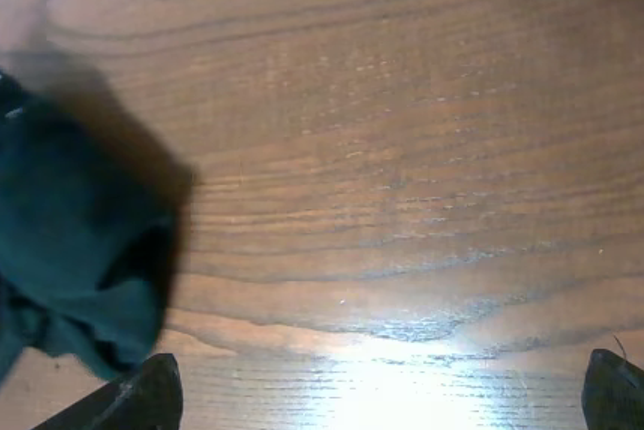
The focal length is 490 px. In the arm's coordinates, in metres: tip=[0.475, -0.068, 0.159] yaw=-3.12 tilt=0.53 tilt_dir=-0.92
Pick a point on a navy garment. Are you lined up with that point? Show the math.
Navy garment: pixel (63, 224)
Going straight down, the gripper lands at: (484, 278)
Offset right in the picture ≈ -0.238 m
Offset up in the picture ≈ 0.025 m
Picture right, in the arm's axes = (cos(yaw), sin(yaw)) = (cos(-3.12), sin(-3.12)) = (-1.000, -0.022)
Picture up, in the arm's axes = (-sin(yaw), cos(yaw)) = (0.022, -1.000)
Move = offset right × picture right + offset up × picture up = -0.238 × (-1.000, -0.022) + 0.025 × (0.022, -1.000) = (0.239, -0.020) m
Goal = tip + move = (0.475, -0.068) + (0.239, -0.020) = (0.714, -0.088) m
Length of the move = √(0.239² + (-0.020)²) = 0.240 m
Lined up (within 0.02 m)? 0.240 ≥ 0.02, so no
